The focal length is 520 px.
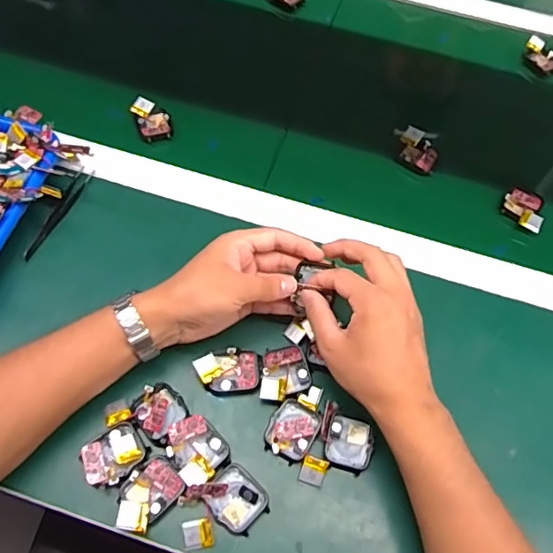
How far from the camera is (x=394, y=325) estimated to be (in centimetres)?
38.1

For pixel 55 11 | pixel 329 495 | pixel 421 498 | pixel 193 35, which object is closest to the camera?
pixel 421 498

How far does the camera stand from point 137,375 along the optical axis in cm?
44.0

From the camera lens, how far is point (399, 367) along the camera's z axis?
0.375 m

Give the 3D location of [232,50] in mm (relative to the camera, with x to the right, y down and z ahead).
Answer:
(-119, -615, 1430)

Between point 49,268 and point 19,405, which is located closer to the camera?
point 19,405

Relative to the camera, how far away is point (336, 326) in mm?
400

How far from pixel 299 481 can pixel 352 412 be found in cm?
7.1

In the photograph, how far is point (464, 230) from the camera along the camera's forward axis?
1.867ft

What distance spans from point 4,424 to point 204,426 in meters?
0.143

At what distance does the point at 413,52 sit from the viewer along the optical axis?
43.91 inches

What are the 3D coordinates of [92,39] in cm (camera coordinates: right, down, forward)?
(-47.9, -61.7, 136.5)

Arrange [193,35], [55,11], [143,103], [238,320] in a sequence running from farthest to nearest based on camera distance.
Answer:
[193,35] → [55,11] → [143,103] → [238,320]

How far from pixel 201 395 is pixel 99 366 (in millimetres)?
90

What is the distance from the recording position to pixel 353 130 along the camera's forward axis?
1.268 m

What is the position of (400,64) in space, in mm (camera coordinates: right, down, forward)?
(272, -463, 1148)

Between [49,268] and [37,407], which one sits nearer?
[37,407]

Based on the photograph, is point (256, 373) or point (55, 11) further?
point (55, 11)

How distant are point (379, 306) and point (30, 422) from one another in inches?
10.48

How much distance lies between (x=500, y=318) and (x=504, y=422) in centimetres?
10.0

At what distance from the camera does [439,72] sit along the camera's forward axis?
111.3 cm

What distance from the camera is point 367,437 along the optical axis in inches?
16.91

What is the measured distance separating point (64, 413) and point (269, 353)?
0.169 m
